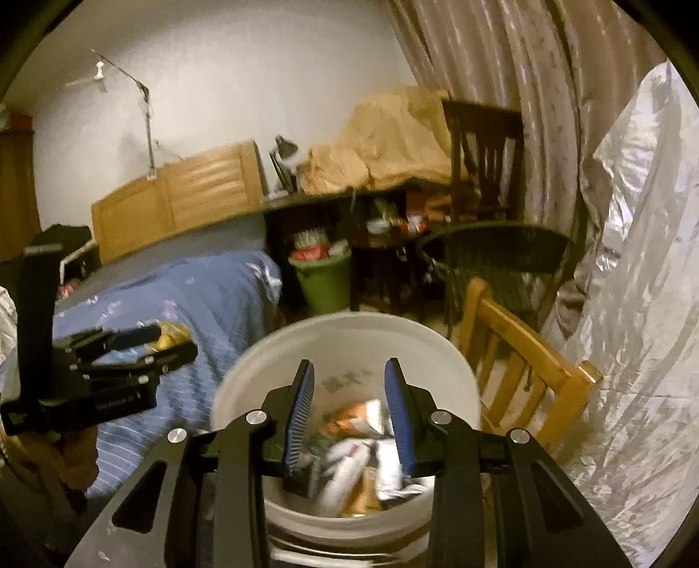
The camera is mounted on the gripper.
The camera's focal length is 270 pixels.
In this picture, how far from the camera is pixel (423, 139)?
112.8 centimeters

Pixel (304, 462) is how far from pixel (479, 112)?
113.0 centimeters

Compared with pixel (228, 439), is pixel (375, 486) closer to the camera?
no

